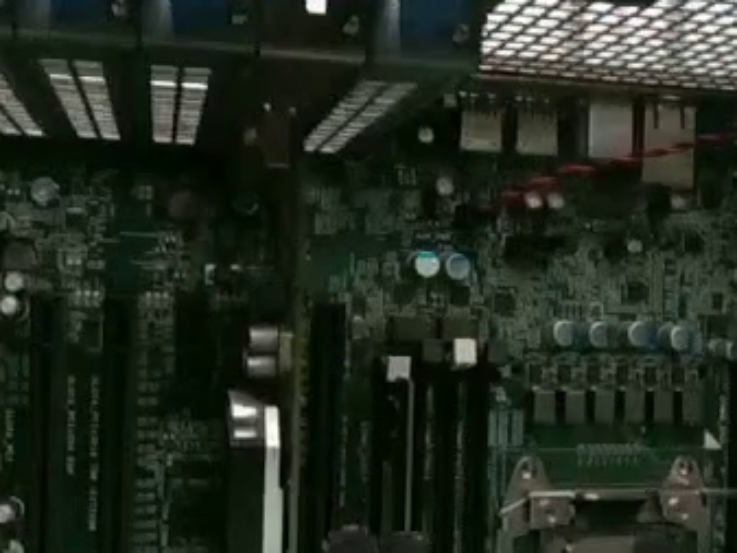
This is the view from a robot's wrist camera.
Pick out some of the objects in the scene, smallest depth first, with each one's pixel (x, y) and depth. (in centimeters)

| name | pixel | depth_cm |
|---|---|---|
| blue capacitor | [425, 263] | 26.2 |
| blue capacitor | [458, 267] | 26.6 |
| black memory slot | [390, 460] | 26.7 |
| black memory slot | [420, 514] | 26.9 |
| blue capacitor | [641, 333] | 27.9 |

